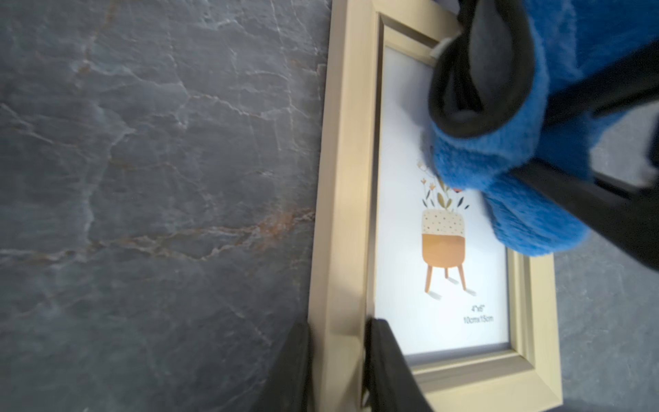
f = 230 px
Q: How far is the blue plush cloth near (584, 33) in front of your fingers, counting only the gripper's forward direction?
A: about 0.030 m
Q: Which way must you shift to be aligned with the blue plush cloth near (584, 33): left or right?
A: right
